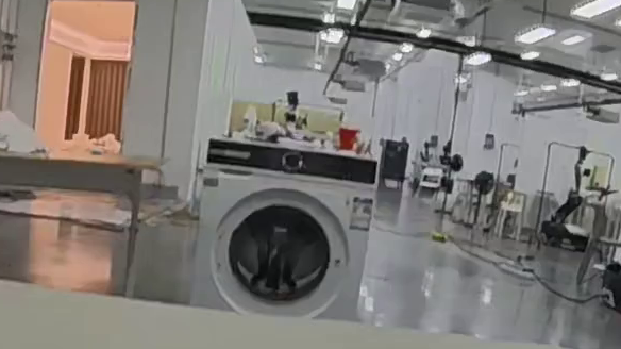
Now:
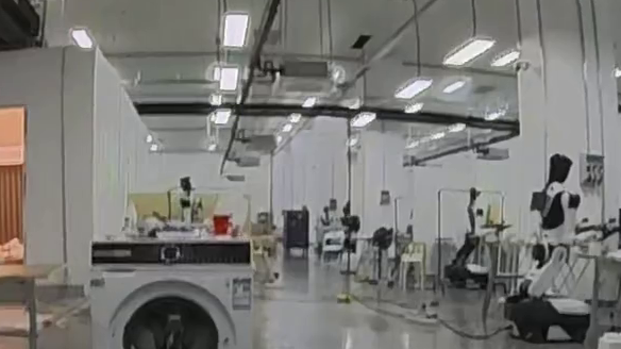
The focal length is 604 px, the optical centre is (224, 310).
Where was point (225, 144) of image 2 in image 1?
[332, 64]
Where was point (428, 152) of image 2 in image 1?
[536, 103]
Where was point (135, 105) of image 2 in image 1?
[247, 14]
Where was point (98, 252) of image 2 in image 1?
[215, 150]
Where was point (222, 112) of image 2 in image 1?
[334, 31]
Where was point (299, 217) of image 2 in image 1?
[398, 149]
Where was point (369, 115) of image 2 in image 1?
[484, 55]
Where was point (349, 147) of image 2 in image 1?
[457, 85]
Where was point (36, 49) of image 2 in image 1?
out of view
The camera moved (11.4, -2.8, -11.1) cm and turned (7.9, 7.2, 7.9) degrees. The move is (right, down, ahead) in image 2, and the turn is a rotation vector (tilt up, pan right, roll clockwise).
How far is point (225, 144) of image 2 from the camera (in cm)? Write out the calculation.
In image 1: (332, 64)
Lens distortion: too large to triangulate
Depth ≈ 812.1 cm
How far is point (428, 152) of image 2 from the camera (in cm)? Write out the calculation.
In image 1: (536, 103)
Lens distortion: too large to triangulate
Depth ≈ 800.2 cm
